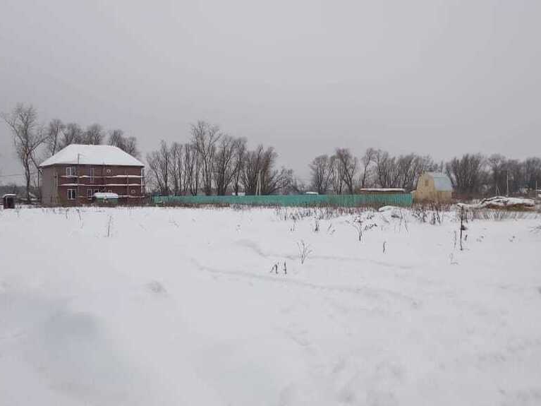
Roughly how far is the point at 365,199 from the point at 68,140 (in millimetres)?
46009

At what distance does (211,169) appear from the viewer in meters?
59.9

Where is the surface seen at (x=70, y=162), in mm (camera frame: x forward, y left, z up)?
(41094, 24152, 4838)

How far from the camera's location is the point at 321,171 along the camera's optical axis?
71.9m

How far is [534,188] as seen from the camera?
2590 inches

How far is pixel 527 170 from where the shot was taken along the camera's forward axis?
7377 centimetres

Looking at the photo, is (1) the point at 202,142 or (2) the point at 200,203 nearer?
(2) the point at 200,203

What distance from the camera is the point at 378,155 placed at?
71.1m

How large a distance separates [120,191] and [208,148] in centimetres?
1969

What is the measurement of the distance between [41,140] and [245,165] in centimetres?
3035

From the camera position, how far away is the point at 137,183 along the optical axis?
44.5 m

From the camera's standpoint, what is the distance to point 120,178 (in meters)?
43.3

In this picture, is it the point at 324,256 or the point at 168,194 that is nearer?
the point at 324,256

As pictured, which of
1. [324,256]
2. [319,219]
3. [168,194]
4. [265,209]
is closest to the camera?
[324,256]

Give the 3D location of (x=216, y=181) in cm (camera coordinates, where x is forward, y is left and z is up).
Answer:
(6025, 955, 388)

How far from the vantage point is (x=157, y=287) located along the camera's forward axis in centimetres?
397

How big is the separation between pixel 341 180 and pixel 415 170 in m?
16.3

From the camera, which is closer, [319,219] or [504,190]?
[319,219]

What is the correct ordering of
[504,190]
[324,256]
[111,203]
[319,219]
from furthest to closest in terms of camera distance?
[504,190] > [111,203] > [319,219] > [324,256]

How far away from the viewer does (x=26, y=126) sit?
4500 cm

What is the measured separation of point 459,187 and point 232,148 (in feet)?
159

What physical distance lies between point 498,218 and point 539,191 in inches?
1326

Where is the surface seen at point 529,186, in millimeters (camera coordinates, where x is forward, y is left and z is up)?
(68076, -52739, 3439)
